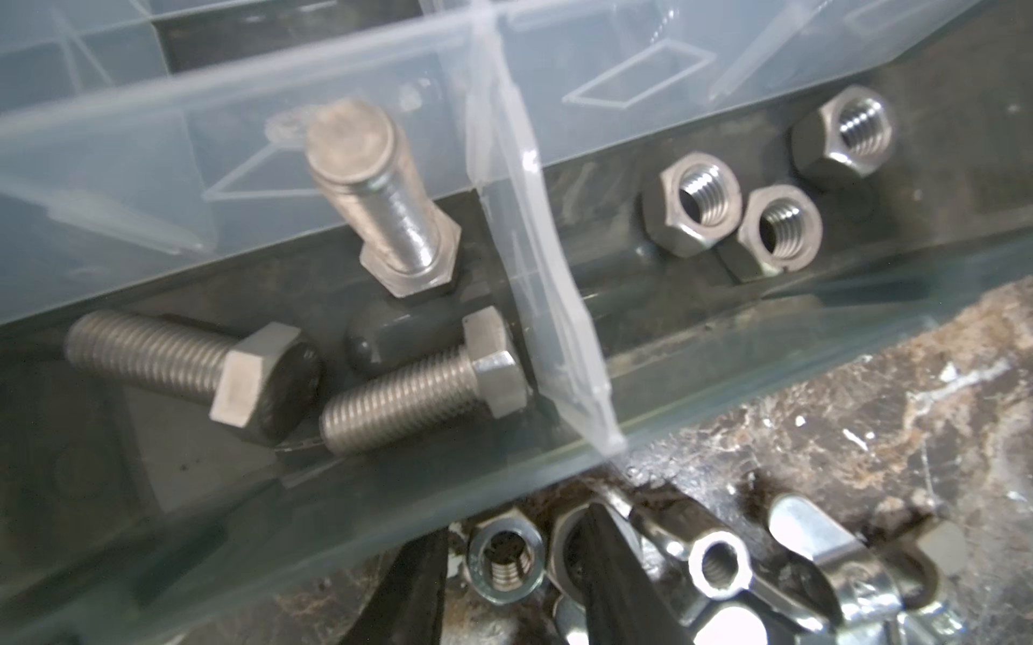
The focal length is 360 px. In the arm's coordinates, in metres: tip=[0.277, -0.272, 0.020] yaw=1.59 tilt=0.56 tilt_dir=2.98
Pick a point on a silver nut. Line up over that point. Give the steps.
Silver nut: at (506, 560)
Spot straight below the gripper: (508, 525)
Error right in the image ≈ 0.000 m
Error up in the image ≈ -0.011 m
Image right, in the arm's axes = (cos(yaw), sin(yaw)) = (cos(1.59), sin(1.59)) = (-0.019, 1.000)
Image up, in the arm's axes = (-sin(yaw), cos(yaw)) = (-1.000, -0.019)
Move = error right · image right + error up · image up = 0.000 · (-0.019, 1.000) + (-0.011) · (-1.000, -0.019) = (0.011, 0.000) m
Target = tip + move = (0.277, -0.272) + (0.011, 0.000) = (0.288, -0.272) m
Distance to move = √(0.011² + 0.000²) = 0.011 m
Lined up already (within 0.02 m)? 0.011 < 0.02, so yes
